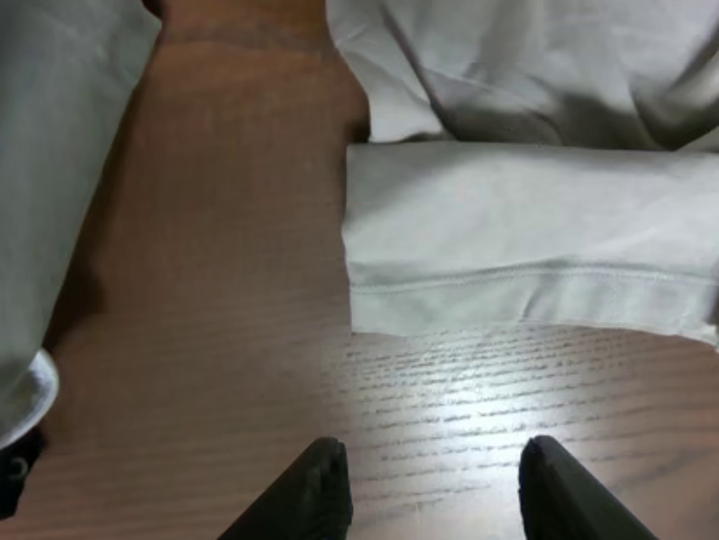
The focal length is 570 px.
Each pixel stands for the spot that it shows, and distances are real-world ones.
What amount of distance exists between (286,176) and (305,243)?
25mm

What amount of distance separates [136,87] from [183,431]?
0.134 m

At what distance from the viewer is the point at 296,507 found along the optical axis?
0.228 feet

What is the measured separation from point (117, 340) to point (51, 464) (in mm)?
67

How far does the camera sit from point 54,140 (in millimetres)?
169

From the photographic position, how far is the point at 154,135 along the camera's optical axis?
20.6 centimetres

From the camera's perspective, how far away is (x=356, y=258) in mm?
207

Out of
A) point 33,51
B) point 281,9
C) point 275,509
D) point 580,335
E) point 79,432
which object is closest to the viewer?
point 275,509

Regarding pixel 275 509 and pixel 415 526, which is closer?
pixel 275 509

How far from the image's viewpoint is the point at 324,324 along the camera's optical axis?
0.727 feet

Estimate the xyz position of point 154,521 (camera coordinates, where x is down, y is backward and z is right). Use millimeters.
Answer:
(109, -258, -88)

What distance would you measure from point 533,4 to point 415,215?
8.0cm

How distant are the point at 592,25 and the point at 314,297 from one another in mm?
137

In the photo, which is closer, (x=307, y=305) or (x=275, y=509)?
(x=275, y=509)

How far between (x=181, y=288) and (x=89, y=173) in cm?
5.7

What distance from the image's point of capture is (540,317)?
0.212m

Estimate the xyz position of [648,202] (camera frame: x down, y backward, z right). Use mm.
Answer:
(-24, -193, 105)

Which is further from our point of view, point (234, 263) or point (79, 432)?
point (79, 432)

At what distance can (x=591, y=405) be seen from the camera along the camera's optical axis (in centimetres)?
22.2

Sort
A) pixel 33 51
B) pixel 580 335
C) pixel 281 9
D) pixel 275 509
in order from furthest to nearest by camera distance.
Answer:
pixel 580 335
pixel 281 9
pixel 33 51
pixel 275 509

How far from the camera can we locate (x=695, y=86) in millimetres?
180

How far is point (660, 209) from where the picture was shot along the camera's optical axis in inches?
7.61

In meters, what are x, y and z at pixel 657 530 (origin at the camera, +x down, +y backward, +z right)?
(0.117, -0.238, 0.133)
